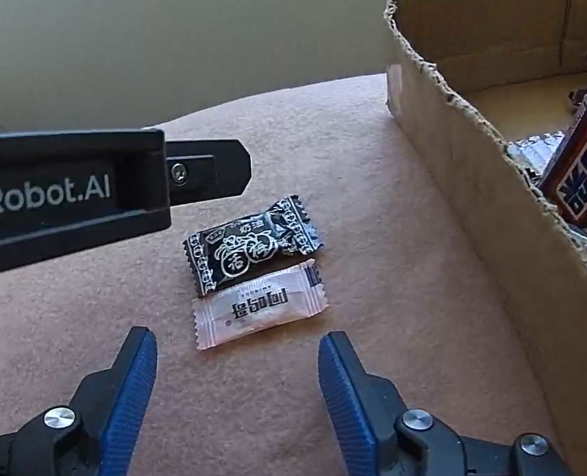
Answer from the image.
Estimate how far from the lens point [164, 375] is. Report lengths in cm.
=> 14.0 cm
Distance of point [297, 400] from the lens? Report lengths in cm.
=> 12.9 cm
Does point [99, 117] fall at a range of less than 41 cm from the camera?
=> no
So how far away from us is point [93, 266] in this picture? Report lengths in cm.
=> 17.5 cm
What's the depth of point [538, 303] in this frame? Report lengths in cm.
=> 10.1 cm
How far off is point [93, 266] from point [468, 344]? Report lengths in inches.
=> 6.3 in
